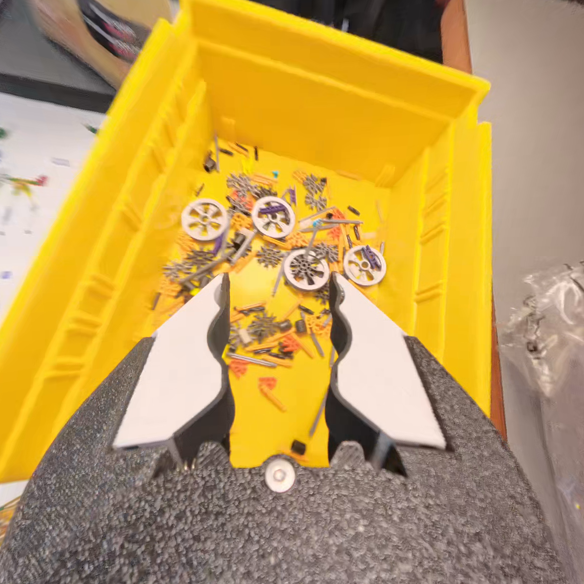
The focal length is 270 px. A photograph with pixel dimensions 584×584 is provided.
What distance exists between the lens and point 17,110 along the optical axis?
0.773 feet

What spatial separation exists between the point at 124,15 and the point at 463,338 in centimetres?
30.2

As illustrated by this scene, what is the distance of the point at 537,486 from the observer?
0.16 metres

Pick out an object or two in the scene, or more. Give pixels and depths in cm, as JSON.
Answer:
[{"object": "yellow bin", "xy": [130, 245], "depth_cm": 16.9}]

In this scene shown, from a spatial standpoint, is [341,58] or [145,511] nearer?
[145,511]

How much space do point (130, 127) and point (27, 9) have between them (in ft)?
0.95

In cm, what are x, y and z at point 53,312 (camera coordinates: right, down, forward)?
(-11.2, 1.0, 12.1)

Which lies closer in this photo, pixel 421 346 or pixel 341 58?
pixel 421 346

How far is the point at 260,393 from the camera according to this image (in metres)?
0.20

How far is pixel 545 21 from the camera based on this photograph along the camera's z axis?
0.980 ft

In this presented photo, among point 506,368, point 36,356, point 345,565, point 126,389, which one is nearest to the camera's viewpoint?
point 345,565

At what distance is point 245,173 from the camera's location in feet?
0.84

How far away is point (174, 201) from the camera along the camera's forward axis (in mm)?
209

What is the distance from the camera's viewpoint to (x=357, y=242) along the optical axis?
0.833ft

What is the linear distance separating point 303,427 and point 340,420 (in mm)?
148

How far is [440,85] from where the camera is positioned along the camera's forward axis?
0.20 m

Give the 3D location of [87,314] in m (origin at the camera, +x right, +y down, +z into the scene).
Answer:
(-0.112, 0.012, 0.142)

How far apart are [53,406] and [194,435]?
12.2cm
